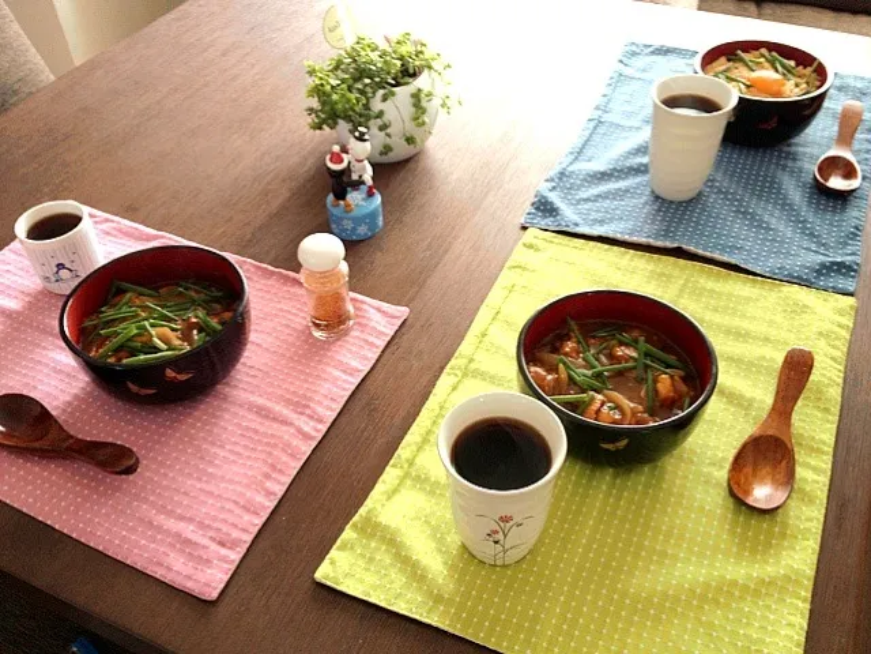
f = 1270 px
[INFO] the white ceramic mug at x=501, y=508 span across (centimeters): 7
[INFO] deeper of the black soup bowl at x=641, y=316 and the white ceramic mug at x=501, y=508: black soup bowl
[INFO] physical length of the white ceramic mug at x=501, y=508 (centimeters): 12
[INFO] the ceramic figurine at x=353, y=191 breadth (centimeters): 5
